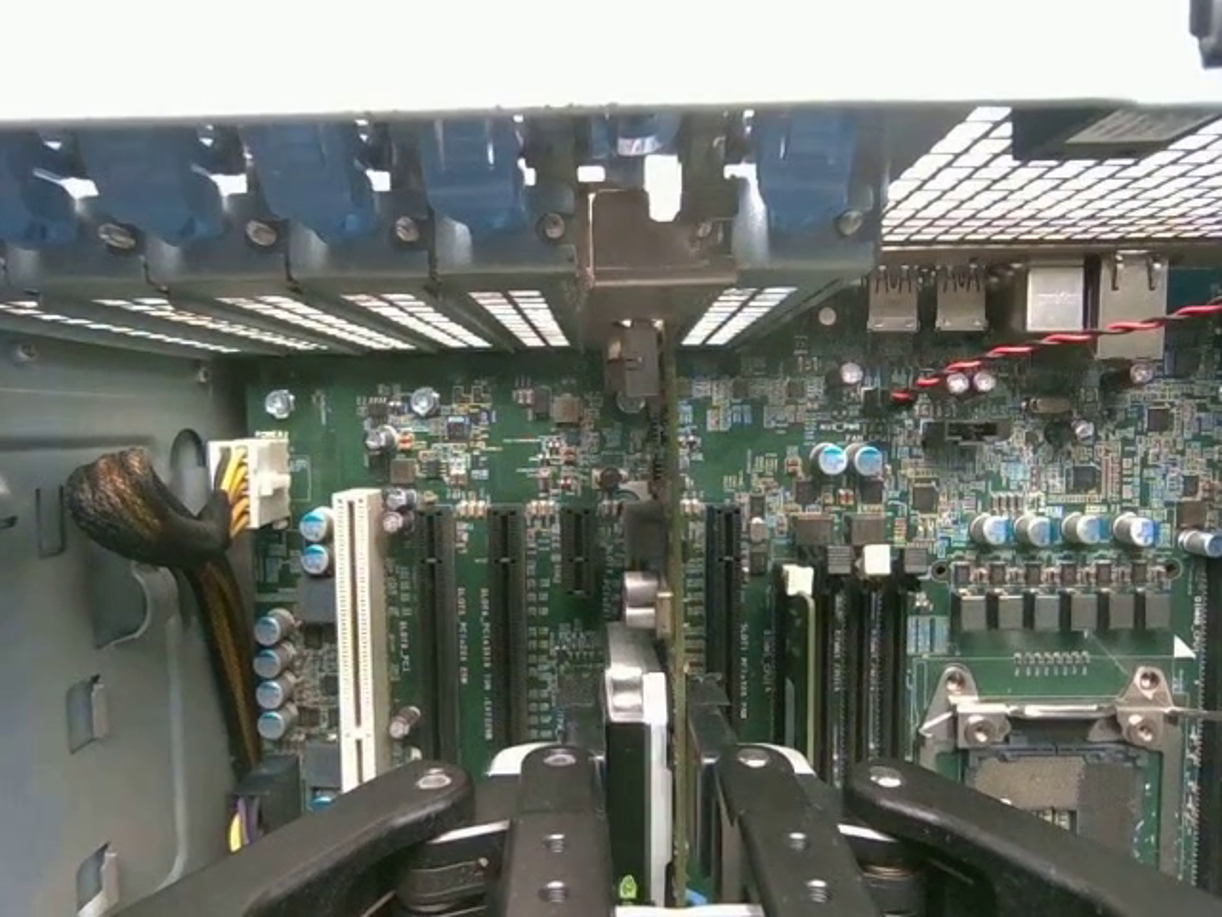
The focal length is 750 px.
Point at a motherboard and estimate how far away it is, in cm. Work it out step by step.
Pixel: (944, 577)
Edge pixels: (292, 523), (1204, 599)
Size in pixels = sqrt((1204 - 292)^2 + (599 - 523)^2) = 915 px
Physical size ≈ 26.0 cm
Depth = focal length * physical size / size in pixels = 750 * 26.0 / 915 = 21.3 cm
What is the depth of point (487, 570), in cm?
21.5
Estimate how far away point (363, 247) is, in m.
0.103
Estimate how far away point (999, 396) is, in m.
0.211
